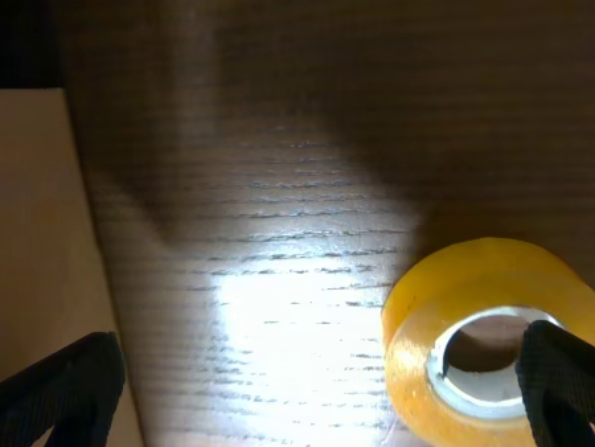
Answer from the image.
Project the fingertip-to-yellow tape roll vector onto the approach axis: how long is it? 10 mm.
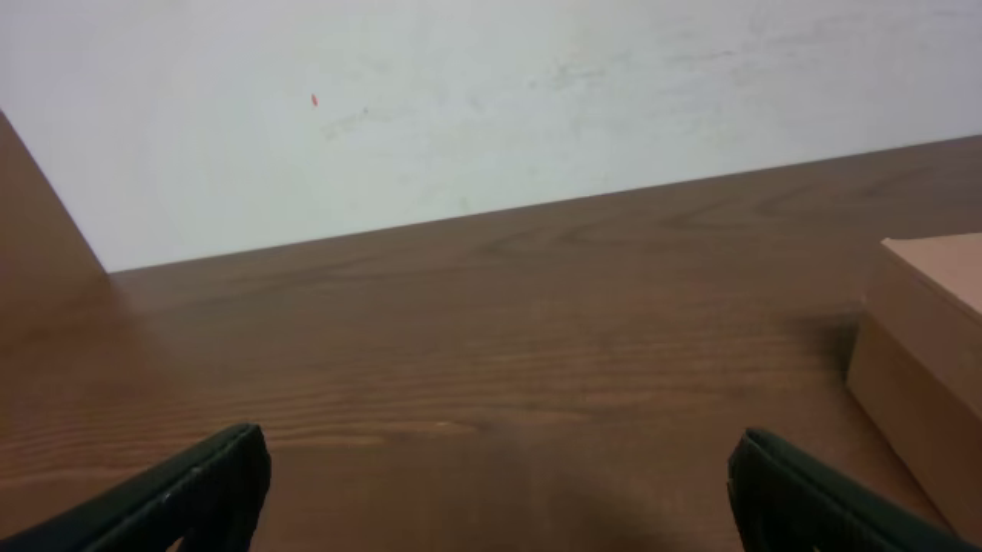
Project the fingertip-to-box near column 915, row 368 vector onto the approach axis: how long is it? 122 mm.
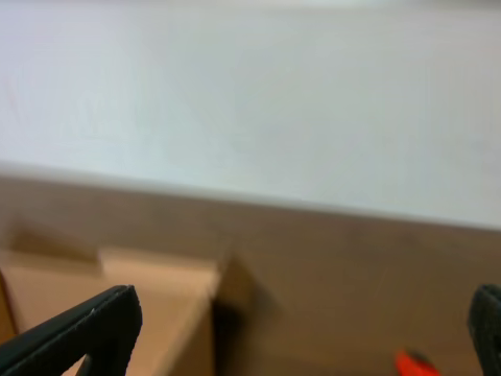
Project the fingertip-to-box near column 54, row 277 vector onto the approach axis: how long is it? 150 mm.
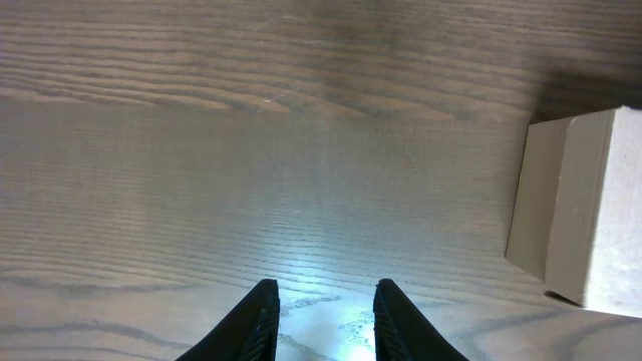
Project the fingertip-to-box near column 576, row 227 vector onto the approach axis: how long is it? 122 mm.
